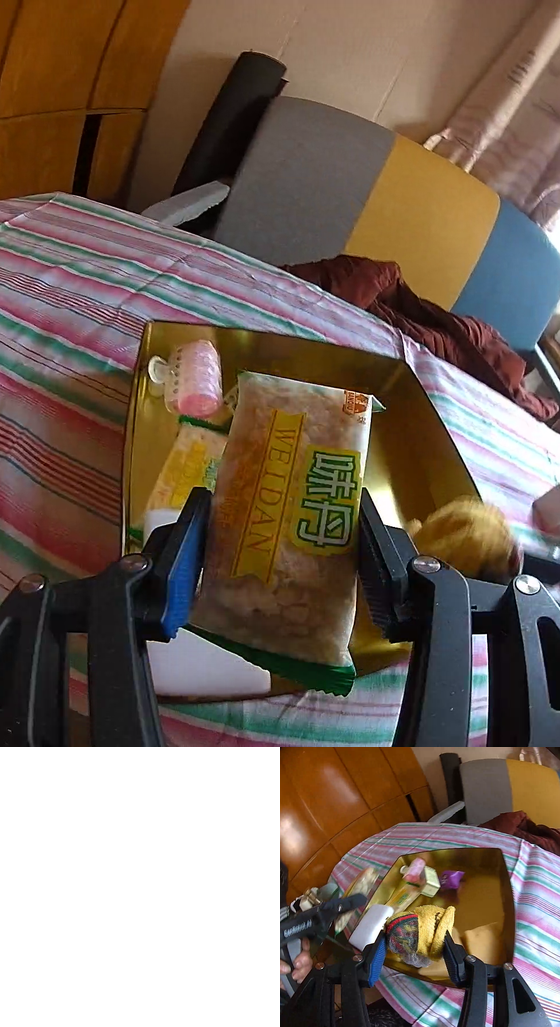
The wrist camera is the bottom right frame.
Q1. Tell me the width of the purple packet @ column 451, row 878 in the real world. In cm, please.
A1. 4.8 cm

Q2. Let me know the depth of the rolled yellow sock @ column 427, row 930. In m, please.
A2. 0.102 m

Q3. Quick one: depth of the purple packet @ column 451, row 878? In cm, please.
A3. 26.6 cm

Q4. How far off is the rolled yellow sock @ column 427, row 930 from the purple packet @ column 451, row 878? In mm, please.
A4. 189 mm

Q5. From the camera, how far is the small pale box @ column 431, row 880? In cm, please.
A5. 26.5 cm

